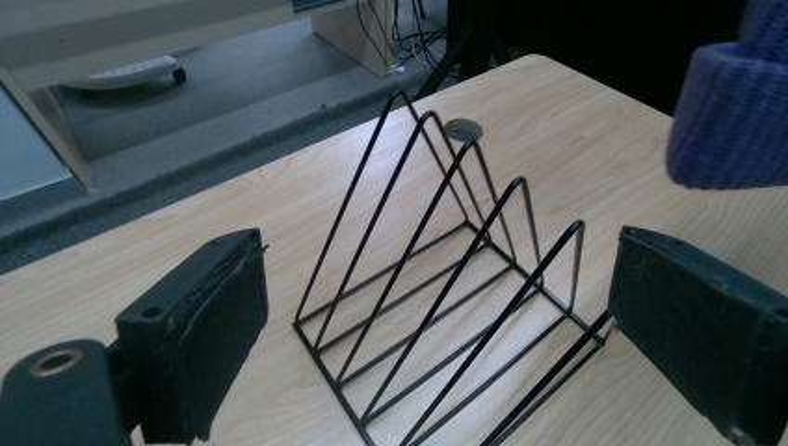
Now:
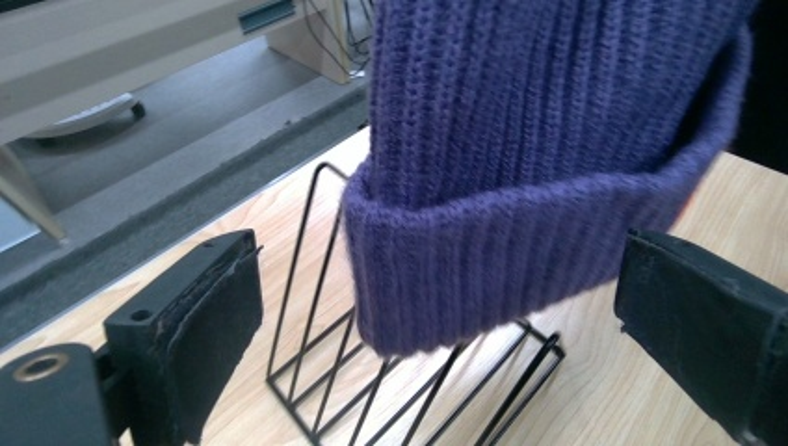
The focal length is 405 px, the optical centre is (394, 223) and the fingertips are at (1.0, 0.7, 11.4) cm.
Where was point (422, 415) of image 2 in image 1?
[454, 381]
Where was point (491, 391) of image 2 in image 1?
[526, 366]
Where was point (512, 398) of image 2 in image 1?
[548, 378]
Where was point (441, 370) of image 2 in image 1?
[479, 339]
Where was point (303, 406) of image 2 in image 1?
[329, 354]
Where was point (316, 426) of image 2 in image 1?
[341, 376]
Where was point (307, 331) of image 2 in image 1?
[346, 279]
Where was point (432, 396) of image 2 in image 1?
[466, 364]
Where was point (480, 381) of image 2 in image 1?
[515, 356]
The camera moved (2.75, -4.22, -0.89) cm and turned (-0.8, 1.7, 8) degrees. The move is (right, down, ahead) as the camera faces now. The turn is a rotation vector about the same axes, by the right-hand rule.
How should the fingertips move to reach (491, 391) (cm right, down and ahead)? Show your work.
In image 1: (526, 366)
Lens distortion: small
Without the rotation = (526, 366) rotated by (0.8, -1.7, -8) degrees = (530, 340)
Shift in y = 340 - 391 = -51 px
Pixels from centre = 340 - 223 = 117 px
Depth = (focal length × move down - pixels from centre × move ahead) / shift = (405 × (-4.22) - 117 × (-0.89)) / (-51) = (-1709.1 - (-104.13)) / (-51) = -1604.97 / (-51) = 31.5 cm
Right of the camera = (x - centre x) × depth / focal length = (491 - 394) × 31.5 / 405 = 7.5 cm
Down from the camera = (y - centre y) × depth / focal length = (391 - 223) × 31.5 / 405 = 13.1 cm
Offset = (right, down, depth) - fingertips = (7.5, 13.1, 31.5) - (1.0, 0.7, 11.4) = (6.5, 12.4, 20.1) cm
Is that point where the fingertips would close? no
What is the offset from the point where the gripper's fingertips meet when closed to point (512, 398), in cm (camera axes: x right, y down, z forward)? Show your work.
In image 1: (548, 378)
Lens distortion: small
Without the rotation = (548, 378) rotated by (0.8, -1.7, -8) degrees = (553, 348)
Shift in y = 348 - 398 = -50 px
Pixels from centre = 348 - 223 = 125 px
Depth = (focal length × move down - pixels from centre × move ahead) / shift = (405 × (-4.22) - 125 × (-0.89)) / (-50) = (-1709.1 - (-111.25)) / (-50) = -1597.85 / (-50) = 32.0 cm
Right of the camera ≈ 9.4 cm
Down from the camera ≈ 14.0 cm
Offset = (right, down, depth) - fingertips = (9.4, 14.0, 32.0) - (1.0, 0.7, 11.4) = (8.4, 13.3, 20.6) cm
Is that point where the fingertips would close? no
